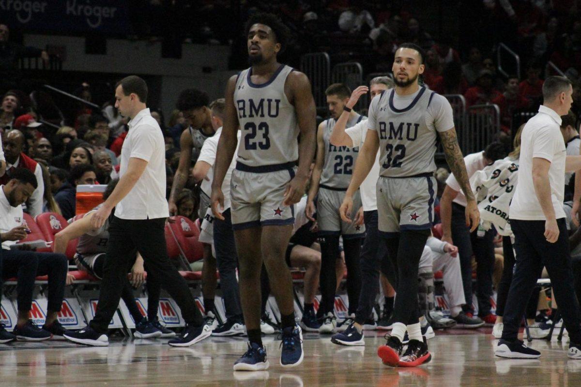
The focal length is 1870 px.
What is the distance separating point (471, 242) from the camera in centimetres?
2022

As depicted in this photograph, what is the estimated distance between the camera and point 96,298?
17.1 meters

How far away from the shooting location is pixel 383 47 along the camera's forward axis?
108 feet

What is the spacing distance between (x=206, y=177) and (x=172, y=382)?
620cm

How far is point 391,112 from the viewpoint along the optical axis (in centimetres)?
1202

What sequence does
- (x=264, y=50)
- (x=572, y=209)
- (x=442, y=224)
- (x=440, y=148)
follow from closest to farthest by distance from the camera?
(x=264, y=50)
(x=572, y=209)
(x=442, y=224)
(x=440, y=148)

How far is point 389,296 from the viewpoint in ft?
58.7

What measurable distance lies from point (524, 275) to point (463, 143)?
15.3 meters

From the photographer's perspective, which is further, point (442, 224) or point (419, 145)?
point (442, 224)

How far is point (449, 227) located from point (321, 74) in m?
12.6

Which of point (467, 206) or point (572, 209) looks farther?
point (572, 209)

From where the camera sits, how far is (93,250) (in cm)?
1655

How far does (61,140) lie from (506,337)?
1209 cm

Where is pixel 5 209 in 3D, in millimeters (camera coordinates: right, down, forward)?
(-2373, 135, 15555)

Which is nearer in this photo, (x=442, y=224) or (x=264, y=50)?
(x=264, y=50)

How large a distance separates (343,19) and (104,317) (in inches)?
870

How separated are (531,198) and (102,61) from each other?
22.3m

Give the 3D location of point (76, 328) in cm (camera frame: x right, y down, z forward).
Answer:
(-191, 120, 1666)

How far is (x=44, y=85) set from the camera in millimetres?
30953

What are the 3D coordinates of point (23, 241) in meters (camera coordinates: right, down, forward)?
(-2.29, 0.41, 16.06)

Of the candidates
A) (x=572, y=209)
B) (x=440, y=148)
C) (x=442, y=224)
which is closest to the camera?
(x=572, y=209)

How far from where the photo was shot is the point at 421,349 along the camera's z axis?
12.2 m

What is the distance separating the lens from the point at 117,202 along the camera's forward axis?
44.2 feet
